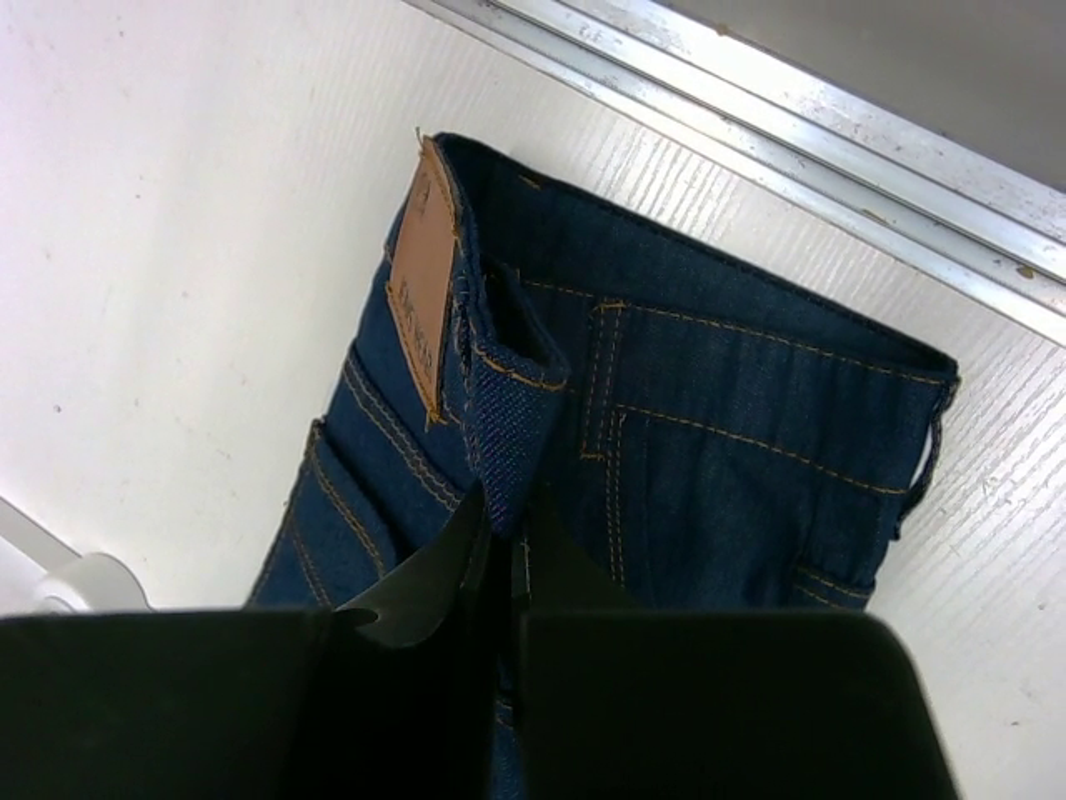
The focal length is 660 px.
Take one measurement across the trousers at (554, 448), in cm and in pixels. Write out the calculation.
True span ≈ 22.4 cm
Edge pixels: (343, 364), (876, 577)
Apparent span = √((876 − 343)² + (577 − 364)²) = 574 px
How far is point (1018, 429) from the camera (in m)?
0.213
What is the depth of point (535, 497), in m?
0.125
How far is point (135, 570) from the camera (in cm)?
36.5
